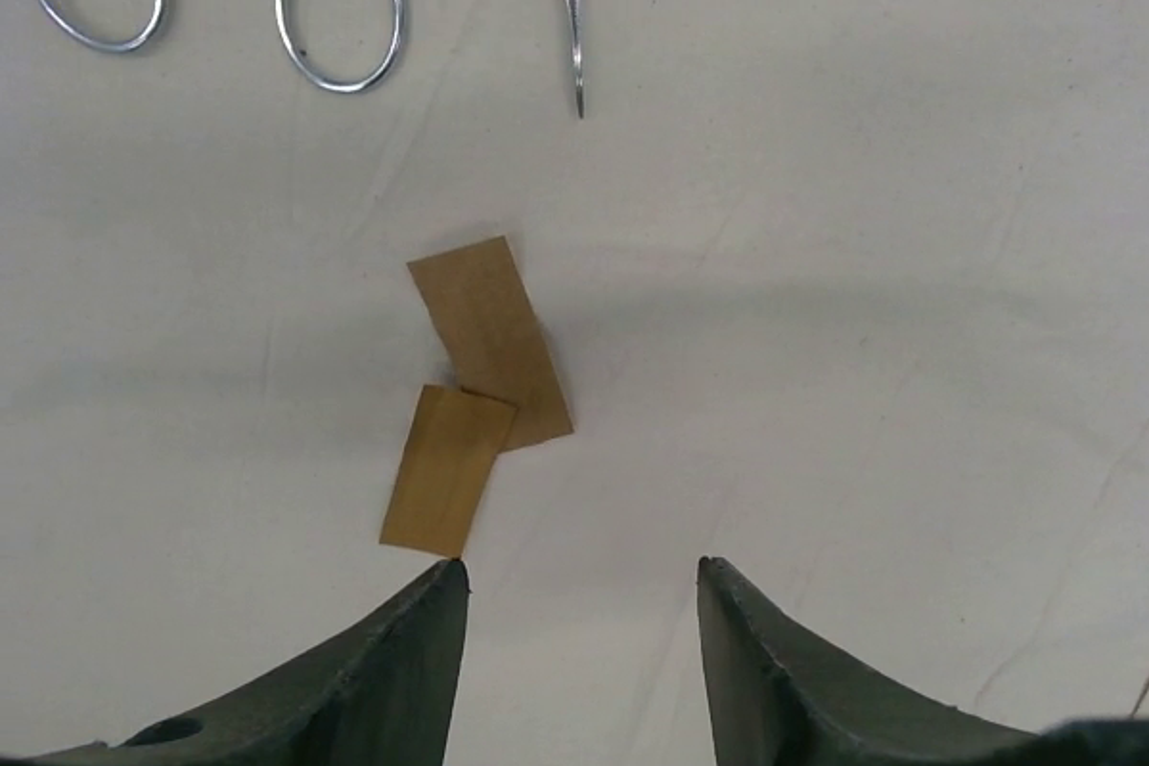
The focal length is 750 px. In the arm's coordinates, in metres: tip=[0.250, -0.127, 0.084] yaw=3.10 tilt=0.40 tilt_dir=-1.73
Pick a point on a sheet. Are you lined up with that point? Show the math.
Sheet: at (870, 247)
Spot straight below the gripper: (581, 428)
Error right in the picture ≈ 0.075 m
Error up in the picture ≈ 0.050 m
Picture right, in the arm's axes = (cos(yaw), sin(yaw)) = (cos(3.10), sin(3.10)) = (-0.999, 0.042)
Picture up, in the arm's axes = (-sin(yaw), cos(yaw)) = (-0.042, -0.999)
Move = error right · picture right + error up · picture up = 0.075 · (-0.999, 0.042) + 0.050 · (-0.042, -0.999) = (-0.077, -0.047) m
New position = tip + move = (0.250, -0.127) + (-0.077, -0.047) = (0.173, -0.174) m
Distance to move = √((-0.077)² + (-0.047)²) = 0.090 m
Lined up (within 0.02 m)? 0.090 ≥ 0.02, so no
